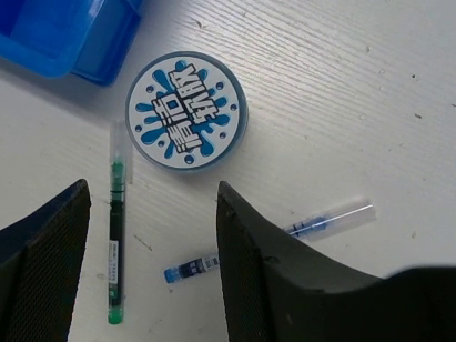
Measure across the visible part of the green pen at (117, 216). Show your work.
Real size ≈ 13.9 cm
Endpoints: (115, 323), (120, 122)
Size in the image = √((120 - 115)² + (323 - 122)²) = 201 px
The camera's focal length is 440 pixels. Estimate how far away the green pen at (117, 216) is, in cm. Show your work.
Depth = focal length × real size / size in the image = 440 × 13.9 / 201 = 30.4 cm
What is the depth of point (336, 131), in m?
0.277
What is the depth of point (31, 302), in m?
0.086
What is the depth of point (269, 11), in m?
0.285
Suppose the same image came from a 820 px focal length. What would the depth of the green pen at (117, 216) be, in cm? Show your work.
Depth = focal length × real size / size in the image = 820 × 13.9 / 201 = 56.7 cm
